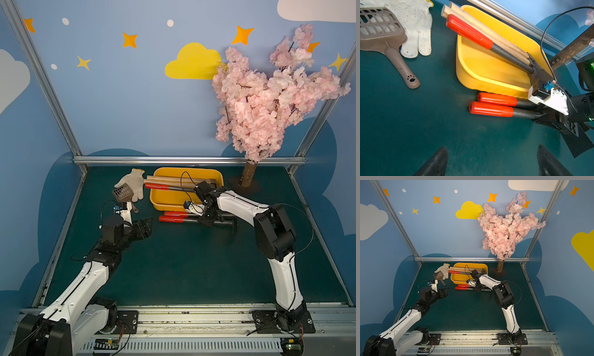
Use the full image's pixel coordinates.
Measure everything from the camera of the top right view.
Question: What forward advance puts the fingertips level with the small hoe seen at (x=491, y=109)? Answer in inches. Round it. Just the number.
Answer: 6

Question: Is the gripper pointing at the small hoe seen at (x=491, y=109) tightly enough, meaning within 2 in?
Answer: No.

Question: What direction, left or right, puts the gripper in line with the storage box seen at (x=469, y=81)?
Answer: left

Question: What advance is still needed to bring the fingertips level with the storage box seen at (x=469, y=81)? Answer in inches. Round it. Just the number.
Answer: 6

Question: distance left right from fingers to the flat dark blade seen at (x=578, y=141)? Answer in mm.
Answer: 200 to the right

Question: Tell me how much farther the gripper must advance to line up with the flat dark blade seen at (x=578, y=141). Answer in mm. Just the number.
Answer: 115

